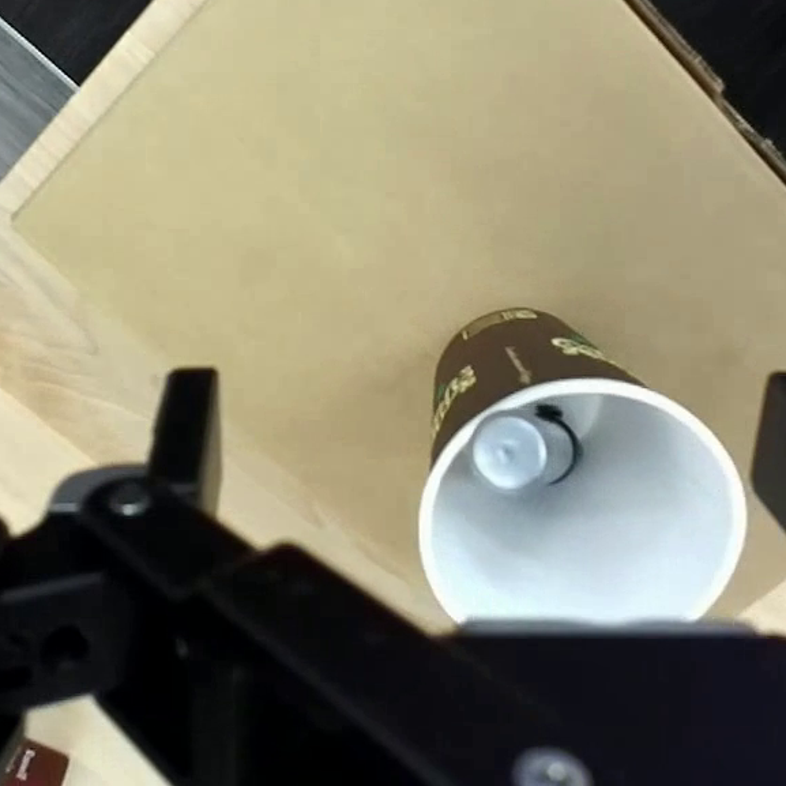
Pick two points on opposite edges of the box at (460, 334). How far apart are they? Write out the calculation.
Physical size ≈ 21.2 cm
Endpoints: (303, 488), (717, 85)
Apparent size = √((717 - 303)² + (488 - 85)²) = 578 px
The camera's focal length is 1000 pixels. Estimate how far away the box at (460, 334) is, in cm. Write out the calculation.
Depth = focal length × physical size / apparent size = 1000 × 21.2 / 578 = 36.7 cm
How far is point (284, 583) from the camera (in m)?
0.093
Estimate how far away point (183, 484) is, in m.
0.125
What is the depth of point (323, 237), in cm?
36.4
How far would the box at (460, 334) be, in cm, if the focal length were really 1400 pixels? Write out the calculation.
Depth = focal length × physical size / apparent size = 1400 × 21.2 / 578 = 51.3 cm
